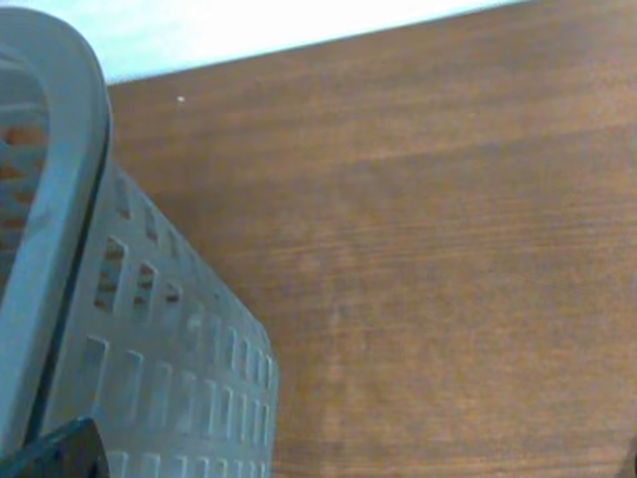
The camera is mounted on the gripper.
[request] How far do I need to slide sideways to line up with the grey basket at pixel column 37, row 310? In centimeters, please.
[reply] left: 8.8
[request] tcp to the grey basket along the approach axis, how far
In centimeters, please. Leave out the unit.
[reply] 4.9
